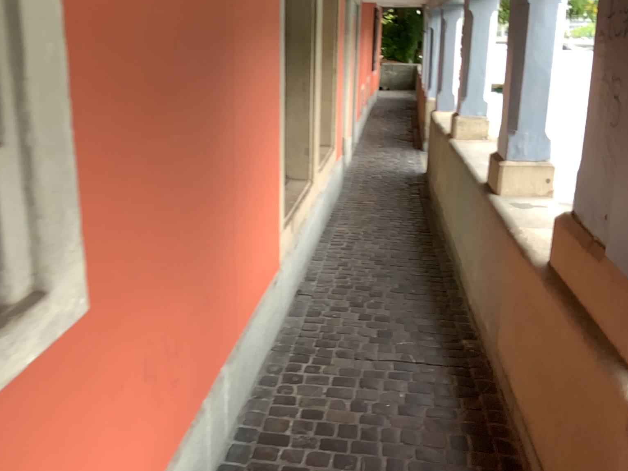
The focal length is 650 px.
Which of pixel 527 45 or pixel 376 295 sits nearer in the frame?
pixel 527 45

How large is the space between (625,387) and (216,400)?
1.31 meters

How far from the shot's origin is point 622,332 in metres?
1.66

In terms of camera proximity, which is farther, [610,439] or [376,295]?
[376,295]

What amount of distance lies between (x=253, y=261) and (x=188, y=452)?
3.38 ft

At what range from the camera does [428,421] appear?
2.61 m

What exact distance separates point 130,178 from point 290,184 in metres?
2.84

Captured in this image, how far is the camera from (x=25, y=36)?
1053 mm

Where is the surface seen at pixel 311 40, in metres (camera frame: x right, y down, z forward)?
(-0.02, -1.43, 4.75)

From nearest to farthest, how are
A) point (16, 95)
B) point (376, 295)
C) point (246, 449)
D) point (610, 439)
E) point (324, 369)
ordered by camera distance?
point (16, 95) < point (610, 439) < point (246, 449) < point (324, 369) < point (376, 295)

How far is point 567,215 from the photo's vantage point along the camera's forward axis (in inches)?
89.0

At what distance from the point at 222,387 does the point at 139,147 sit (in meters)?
1.13

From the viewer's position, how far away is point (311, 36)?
4743 millimetres

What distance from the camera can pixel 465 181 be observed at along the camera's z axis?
433 cm

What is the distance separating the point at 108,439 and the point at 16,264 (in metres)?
0.51

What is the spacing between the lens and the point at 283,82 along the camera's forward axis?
3.89 m

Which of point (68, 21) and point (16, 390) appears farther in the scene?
point (68, 21)

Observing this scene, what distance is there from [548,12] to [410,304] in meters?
1.74

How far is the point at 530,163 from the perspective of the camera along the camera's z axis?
328 cm

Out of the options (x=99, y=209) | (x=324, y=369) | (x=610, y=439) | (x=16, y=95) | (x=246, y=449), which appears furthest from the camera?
(x=324, y=369)

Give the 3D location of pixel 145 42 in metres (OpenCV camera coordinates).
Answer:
(-0.39, -0.44, 1.49)

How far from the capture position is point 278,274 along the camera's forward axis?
11.4 feet

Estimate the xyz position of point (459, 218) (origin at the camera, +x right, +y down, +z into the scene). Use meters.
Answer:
(0.95, -0.11, 4.27)
